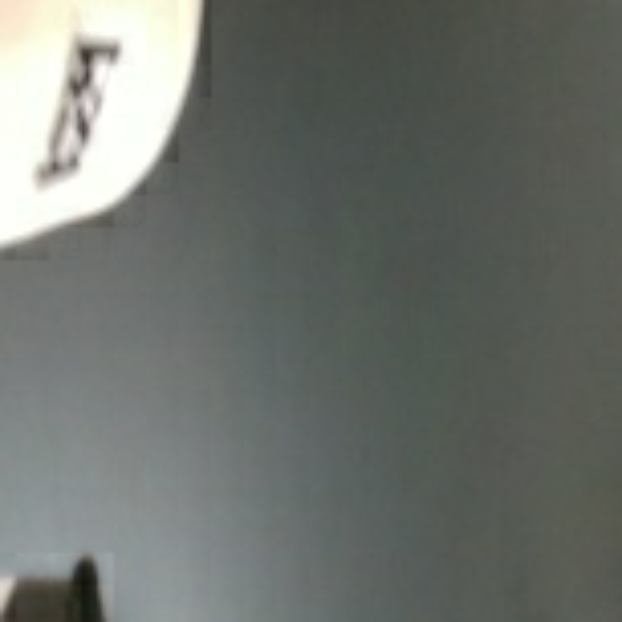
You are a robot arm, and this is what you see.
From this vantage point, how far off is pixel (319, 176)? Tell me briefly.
Close to 0.187 meters.

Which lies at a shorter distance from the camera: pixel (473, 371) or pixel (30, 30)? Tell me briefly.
Pixel (30, 30) is nearer.

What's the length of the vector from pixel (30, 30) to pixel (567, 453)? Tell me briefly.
Around 0.161 meters, point to point.

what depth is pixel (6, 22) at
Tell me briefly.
The depth is 0.114 meters.

